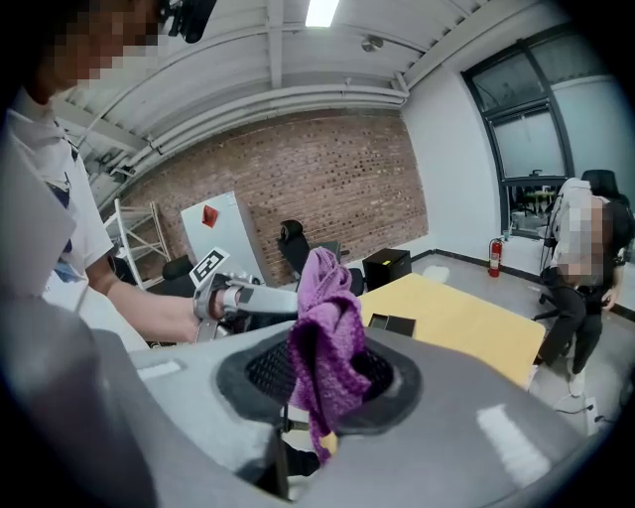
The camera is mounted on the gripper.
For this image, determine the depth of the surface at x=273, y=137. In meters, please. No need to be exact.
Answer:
approx. 1.5 m
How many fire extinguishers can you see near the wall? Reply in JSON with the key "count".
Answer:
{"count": 1}
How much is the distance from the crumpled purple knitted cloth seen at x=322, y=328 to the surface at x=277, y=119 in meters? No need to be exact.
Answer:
approx. 2.3 m
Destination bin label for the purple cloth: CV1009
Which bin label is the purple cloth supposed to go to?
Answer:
Bin CV1009
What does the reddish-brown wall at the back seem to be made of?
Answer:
Exposed brick
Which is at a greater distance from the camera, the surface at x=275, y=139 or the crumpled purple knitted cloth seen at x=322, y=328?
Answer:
the surface at x=275, y=139
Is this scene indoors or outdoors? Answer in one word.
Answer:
Indoors
